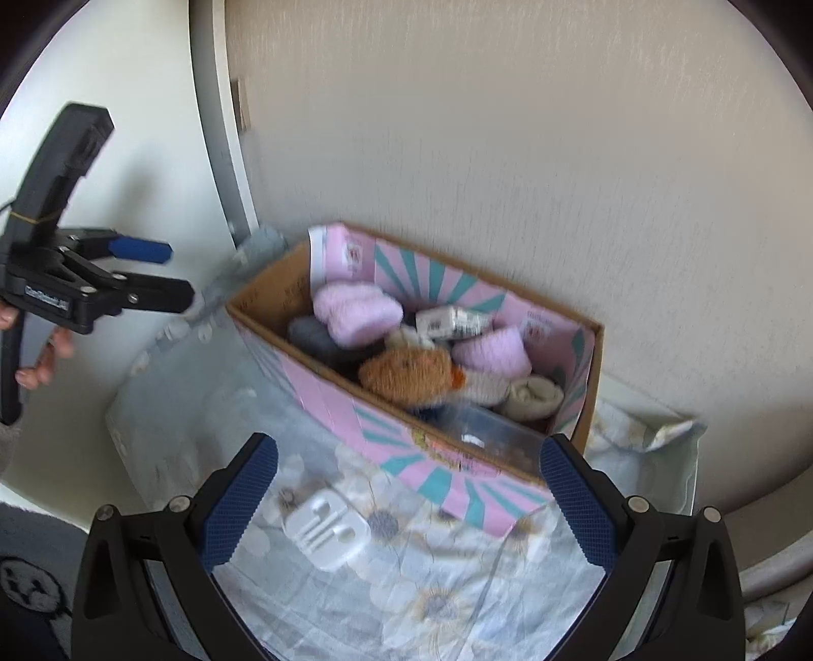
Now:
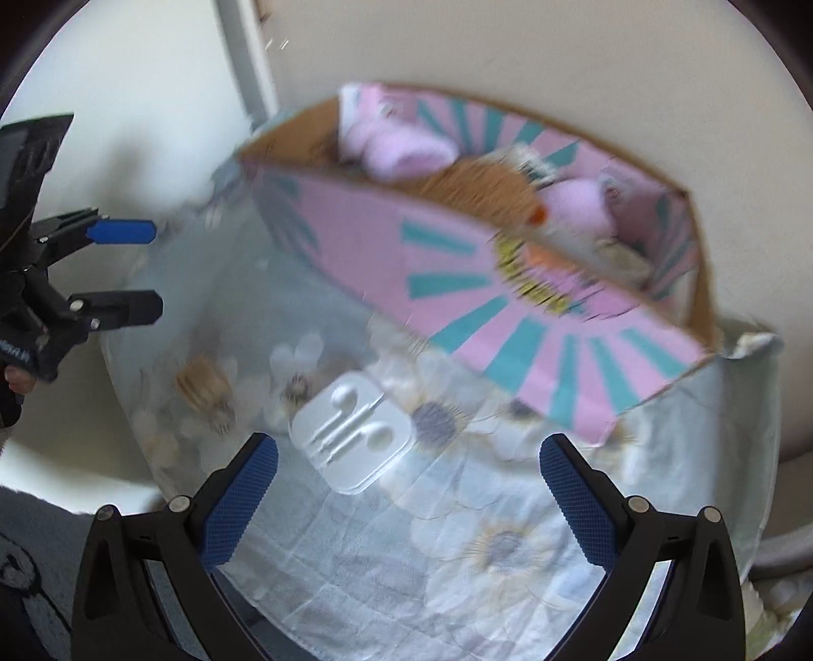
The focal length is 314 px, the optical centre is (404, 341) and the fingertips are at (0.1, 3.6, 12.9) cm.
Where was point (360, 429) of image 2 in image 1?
[332, 529]
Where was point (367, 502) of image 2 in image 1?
[339, 575]
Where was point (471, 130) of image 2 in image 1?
[419, 279]
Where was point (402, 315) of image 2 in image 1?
[360, 447]
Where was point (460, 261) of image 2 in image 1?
[392, 434]
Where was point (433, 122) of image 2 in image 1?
[387, 267]
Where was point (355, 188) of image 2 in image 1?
[322, 380]
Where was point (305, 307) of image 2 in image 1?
[288, 433]
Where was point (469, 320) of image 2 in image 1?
[405, 459]
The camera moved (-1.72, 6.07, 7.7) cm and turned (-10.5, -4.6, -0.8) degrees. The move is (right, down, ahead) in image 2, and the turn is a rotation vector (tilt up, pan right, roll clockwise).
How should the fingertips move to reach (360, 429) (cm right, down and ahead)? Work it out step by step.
Same point in image 1: (332, 529)
Lens distortion: too large to triangulate
Depth by eye ≈ 17.3 cm
Right of the camera ≈ -2.5 cm
Down from the camera ≈ 5.0 cm
From the fingertips = (right, down, depth) - fingertips = (-2.5, 5.0, 17.3) - (0.1, 3.6, 12.9) = (-2.6, 1.4, 4.4) cm
Would the fingertips close on that exact spot? no
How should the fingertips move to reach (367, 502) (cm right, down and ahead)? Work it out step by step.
Same point in image 1: (339, 575)
Lens distortion: too large to triangulate
Depth by eye ≈ 15.8 cm
Right of the camera ≈ -2.1 cm
Down from the camera ≈ 9.0 cm
From the fingertips = (right, down, depth) - fingertips = (-2.1, 9.0, 15.8) - (0.1, 3.6, 12.9) = (-2.2, 5.4, 2.9) cm
Would the fingertips close on that exact spot? no
